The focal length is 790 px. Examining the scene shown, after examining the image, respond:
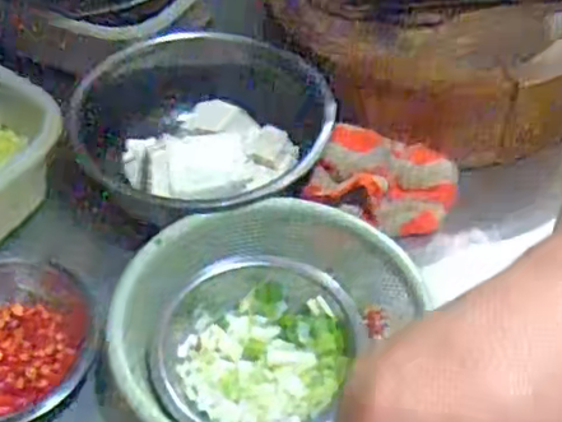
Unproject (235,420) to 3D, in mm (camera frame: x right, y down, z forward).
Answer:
(-35, 158, 601)

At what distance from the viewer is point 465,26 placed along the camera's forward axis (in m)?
0.857

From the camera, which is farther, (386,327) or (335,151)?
(335,151)

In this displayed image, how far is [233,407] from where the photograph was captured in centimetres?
60.7

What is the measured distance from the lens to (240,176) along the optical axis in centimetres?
78.0

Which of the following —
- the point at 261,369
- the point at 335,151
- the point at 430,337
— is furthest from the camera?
the point at 335,151

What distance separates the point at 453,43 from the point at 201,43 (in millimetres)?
266

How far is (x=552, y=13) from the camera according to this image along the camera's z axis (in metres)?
0.867

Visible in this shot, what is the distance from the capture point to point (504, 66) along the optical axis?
84.5 cm

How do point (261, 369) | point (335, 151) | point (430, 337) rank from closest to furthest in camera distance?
point (430, 337)
point (261, 369)
point (335, 151)

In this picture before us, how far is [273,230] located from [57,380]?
21.6 cm

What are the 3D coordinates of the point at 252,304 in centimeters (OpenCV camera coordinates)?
(-2.4, 7.8, 66.6)

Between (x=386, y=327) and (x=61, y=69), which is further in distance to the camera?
(x=61, y=69)

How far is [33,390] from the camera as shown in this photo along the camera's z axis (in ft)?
2.051

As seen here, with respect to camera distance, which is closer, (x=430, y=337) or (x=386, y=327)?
(x=430, y=337)

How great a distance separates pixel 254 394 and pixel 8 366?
0.676 ft

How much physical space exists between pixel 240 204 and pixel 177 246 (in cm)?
6.7

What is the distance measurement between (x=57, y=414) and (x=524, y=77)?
572mm

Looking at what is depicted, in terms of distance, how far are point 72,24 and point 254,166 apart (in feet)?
0.811

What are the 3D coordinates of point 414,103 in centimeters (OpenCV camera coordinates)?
(14.2, -11.4, 85.8)

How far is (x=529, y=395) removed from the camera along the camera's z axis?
24.0cm

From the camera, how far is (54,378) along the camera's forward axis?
634 mm

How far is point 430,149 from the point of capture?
2.710ft
